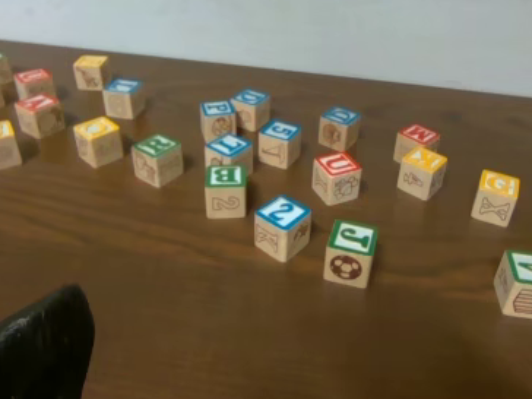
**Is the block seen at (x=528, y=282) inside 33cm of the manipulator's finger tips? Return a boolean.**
True

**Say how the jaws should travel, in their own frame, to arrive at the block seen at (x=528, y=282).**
13.0cm to the right, 13.0cm down and 15.9cm forward

